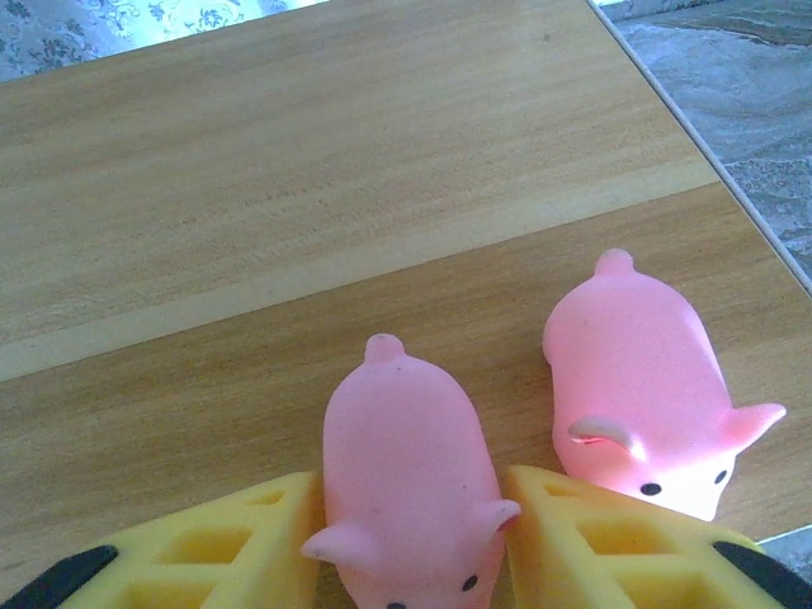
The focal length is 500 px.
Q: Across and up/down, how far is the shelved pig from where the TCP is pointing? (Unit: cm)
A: left by 0.2 and up by 1.8
